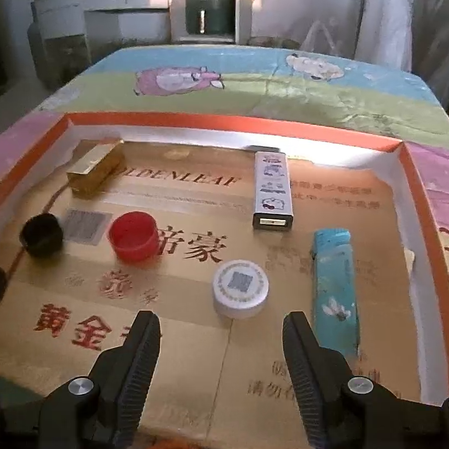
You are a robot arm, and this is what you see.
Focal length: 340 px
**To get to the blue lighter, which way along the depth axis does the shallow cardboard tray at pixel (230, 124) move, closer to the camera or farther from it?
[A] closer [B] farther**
[A]

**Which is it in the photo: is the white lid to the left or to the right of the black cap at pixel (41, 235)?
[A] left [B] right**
[B]

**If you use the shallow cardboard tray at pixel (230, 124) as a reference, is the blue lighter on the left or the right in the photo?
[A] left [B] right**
[B]

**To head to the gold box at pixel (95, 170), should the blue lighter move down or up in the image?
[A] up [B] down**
[A]

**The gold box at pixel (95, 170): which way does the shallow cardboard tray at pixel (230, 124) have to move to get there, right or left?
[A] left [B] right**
[A]

